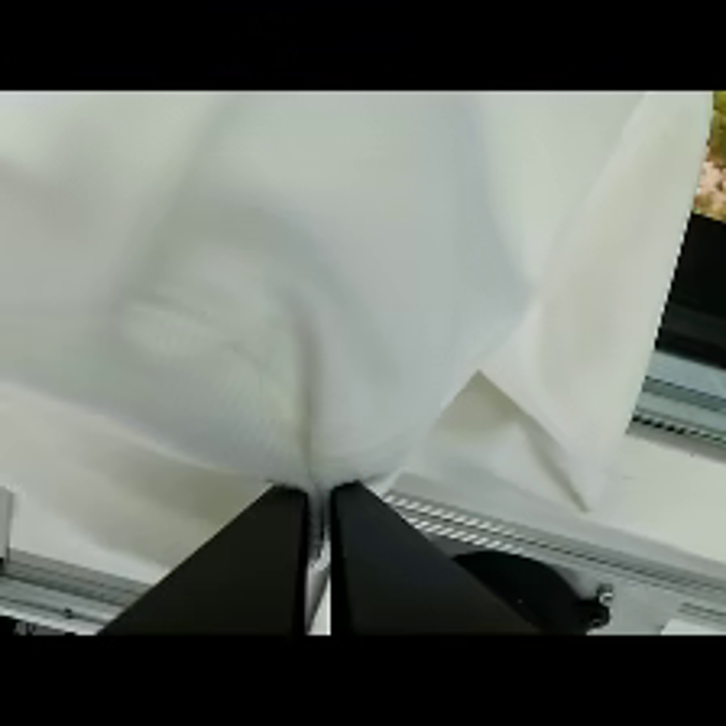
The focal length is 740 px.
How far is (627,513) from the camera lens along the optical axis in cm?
39.1

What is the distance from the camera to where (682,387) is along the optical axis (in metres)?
0.349

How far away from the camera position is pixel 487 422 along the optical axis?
0.371 meters

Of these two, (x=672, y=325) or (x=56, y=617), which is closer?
(x=672, y=325)

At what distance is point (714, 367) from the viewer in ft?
1.123

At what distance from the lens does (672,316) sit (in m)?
0.332

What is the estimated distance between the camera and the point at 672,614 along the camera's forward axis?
0.423 m

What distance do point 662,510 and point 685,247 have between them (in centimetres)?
14.3

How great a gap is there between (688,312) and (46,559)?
15.09 inches

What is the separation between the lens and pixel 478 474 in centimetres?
39.0

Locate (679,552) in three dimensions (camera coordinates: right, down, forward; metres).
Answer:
(0.195, 0.080, 0.400)

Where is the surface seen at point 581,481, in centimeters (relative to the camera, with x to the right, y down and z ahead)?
(13.0, 3.8, 36.1)

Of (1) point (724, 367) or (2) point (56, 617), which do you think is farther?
(2) point (56, 617)

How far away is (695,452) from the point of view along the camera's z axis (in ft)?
1.203

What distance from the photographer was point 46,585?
475 millimetres

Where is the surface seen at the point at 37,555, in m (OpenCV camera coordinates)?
(-0.173, 0.095, 0.463)

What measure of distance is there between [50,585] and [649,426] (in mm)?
365

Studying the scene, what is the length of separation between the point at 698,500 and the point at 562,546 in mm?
72

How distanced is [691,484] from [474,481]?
0.107 m

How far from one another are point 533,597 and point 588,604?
0.032 metres
